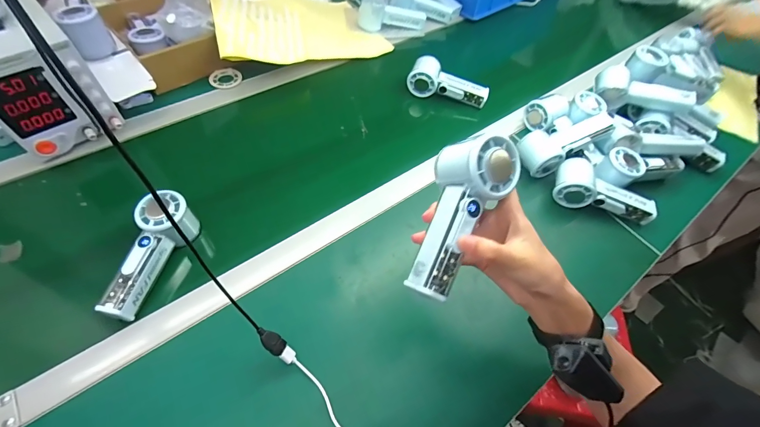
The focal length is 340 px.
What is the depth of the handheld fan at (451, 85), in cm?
65.3
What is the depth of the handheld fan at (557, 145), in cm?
57.5
